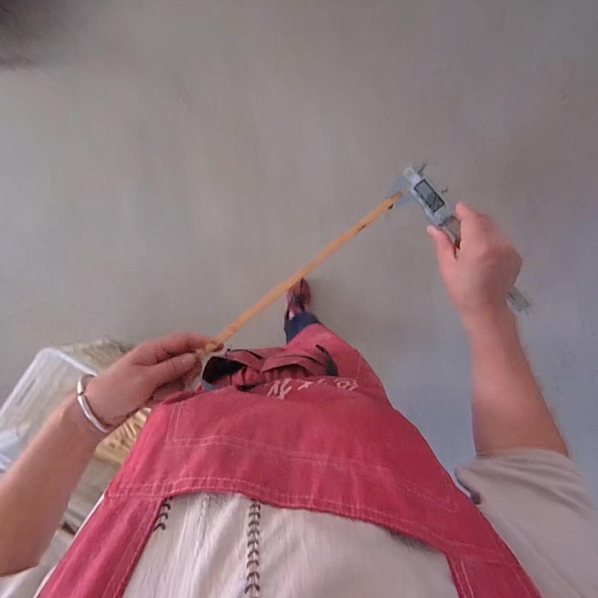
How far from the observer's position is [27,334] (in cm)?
140.5

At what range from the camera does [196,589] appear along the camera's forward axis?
0.525ft

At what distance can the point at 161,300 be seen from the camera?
164.0 centimetres

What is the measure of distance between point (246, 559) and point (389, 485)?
105mm

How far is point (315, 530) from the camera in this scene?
0.589ft

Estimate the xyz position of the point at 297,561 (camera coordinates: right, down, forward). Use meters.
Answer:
(-0.001, 0.140, 0.164)

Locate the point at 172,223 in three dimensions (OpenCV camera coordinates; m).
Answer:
(-0.635, -0.378, 1.543)

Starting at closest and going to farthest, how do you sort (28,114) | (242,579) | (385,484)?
1. (242,579)
2. (385,484)
3. (28,114)

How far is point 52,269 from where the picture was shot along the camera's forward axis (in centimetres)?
142.7

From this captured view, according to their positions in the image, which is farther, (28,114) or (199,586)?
(28,114)

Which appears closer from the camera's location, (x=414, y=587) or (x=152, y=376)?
(x=414, y=587)

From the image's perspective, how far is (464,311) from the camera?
1.222ft

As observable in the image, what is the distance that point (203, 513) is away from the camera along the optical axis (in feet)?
0.648

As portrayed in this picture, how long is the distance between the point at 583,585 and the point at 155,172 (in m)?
1.609

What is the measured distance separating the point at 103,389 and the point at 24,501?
113 millimetres

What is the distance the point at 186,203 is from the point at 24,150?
32.84 inches

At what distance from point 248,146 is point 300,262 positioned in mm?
581

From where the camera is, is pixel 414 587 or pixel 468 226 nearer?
pixel 414 587

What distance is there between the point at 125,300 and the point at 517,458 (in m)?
1.687

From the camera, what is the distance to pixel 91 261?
146.5 cm

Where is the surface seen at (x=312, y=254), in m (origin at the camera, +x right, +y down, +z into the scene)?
(0.063, -0.213, 1.469)

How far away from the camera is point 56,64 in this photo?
4.676 ft

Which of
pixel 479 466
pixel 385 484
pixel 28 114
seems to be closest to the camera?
pixel 385 484
